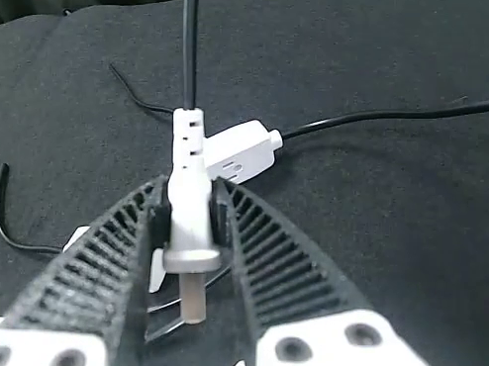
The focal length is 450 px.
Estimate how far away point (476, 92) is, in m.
0.265
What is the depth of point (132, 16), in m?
0.439
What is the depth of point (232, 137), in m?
0.254
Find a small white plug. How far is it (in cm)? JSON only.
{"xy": [238, 153], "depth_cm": 24.8}
